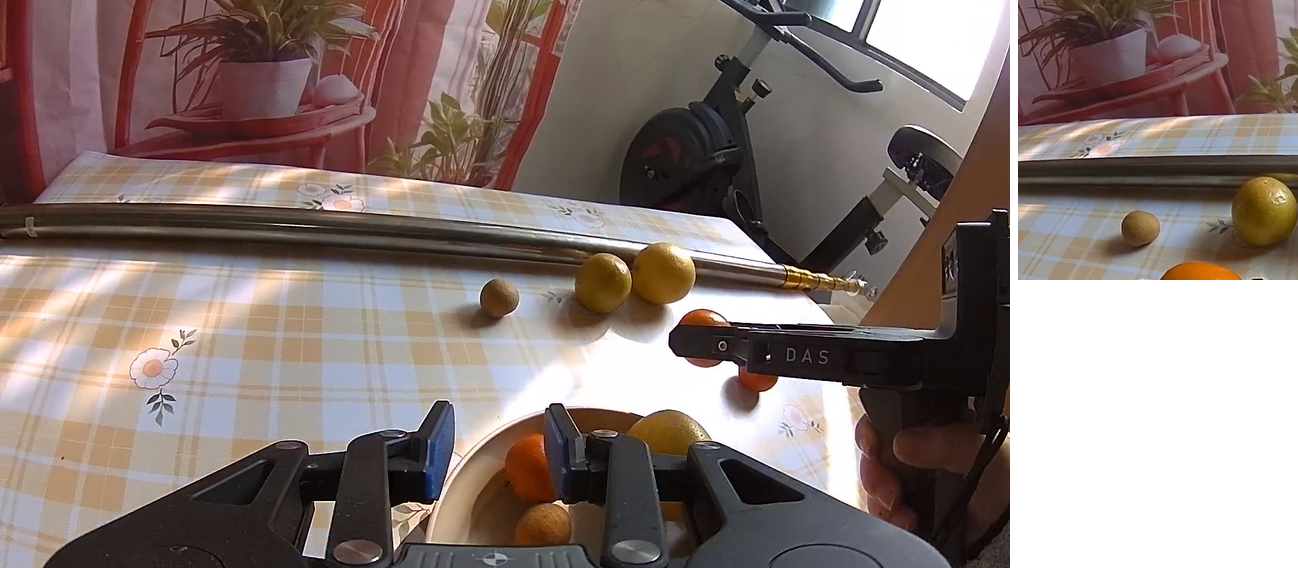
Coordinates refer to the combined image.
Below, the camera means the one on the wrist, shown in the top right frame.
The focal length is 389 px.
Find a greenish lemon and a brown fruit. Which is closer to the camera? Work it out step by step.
Greenish lemon: pixel (1264, 211), depth ≈ 25.3 cm
Brown fruit: pixel (1140, 228), depth ≈ 28.7 cm
Comparison: 25.3 < 28.7
Closer: greenish lemon
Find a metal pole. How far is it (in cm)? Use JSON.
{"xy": [1115, 170], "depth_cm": 35.0}
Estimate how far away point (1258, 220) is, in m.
0.255
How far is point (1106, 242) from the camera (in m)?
0.309
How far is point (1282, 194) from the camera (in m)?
0.256
